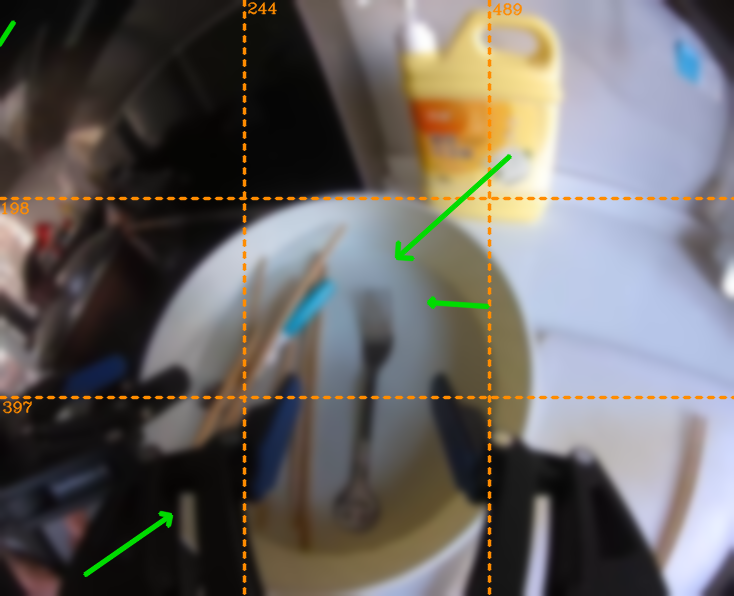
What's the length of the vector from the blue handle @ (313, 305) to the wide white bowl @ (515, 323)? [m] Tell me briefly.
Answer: Straight line: 0.145 m.
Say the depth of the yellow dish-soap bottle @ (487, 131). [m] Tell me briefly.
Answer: Close to 0.197 m.
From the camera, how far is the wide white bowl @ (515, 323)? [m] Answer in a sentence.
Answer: That's 0.144 m.
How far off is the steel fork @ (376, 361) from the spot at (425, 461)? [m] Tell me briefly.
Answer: roughly 0.078 m
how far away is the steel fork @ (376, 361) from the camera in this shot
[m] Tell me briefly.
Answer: 0.202 m.
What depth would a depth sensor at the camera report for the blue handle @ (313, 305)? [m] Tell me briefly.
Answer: Estimated at 0.220 m.
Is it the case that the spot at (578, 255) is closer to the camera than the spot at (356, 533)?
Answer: No.
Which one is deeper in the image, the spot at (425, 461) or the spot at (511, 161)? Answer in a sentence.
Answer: The spot at (511, 161) sits farther back.
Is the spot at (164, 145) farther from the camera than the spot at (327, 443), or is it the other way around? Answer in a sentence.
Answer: That's the spot at (164, 145).
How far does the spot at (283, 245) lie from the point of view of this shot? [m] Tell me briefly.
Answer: Close to 0.271 m.
